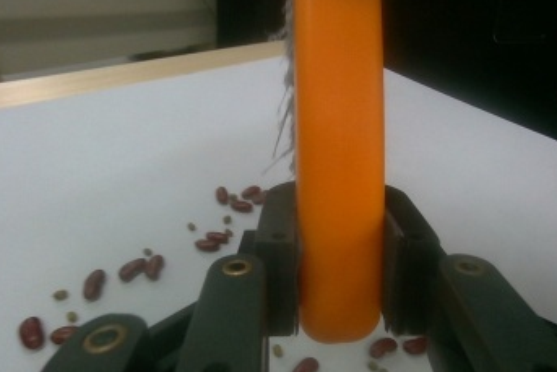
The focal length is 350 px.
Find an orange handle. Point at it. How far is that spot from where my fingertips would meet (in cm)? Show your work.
Where the fingertips would meet: at (329, 213), depth: about 11.4 cm
Orange handle: at (338, 25), depth: about 7.8 cm
Forward = object depth - fingertip depth = 7.8 - 11.4 = -3.6 cm
Right of the fingertips: about -0.1 cm
Down from the fingertips: about -4.4 cm
Total distance = sqrt(forward^2 + right^2 + down^2) = sqrt((-3.6)^2 + (-0.1)^2 + (-4.4)^2) = 5.7 cm
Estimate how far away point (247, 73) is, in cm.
44.3
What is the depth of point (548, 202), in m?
0.32
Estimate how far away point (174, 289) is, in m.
0.20
